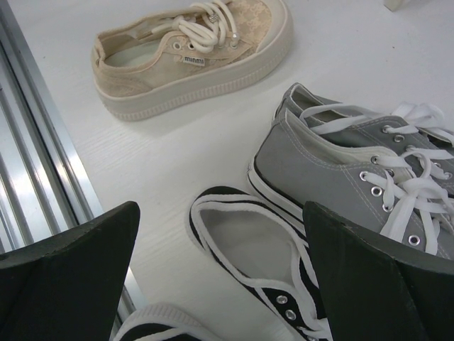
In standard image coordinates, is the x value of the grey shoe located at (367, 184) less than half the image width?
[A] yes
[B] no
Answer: [B] no
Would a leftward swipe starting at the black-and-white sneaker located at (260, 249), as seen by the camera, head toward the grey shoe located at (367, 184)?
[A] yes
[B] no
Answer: [B] no
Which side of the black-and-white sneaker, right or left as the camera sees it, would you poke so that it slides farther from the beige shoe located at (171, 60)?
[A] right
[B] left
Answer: [B] left
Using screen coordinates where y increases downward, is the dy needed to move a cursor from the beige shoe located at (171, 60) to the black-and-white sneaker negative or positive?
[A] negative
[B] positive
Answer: [B] positive
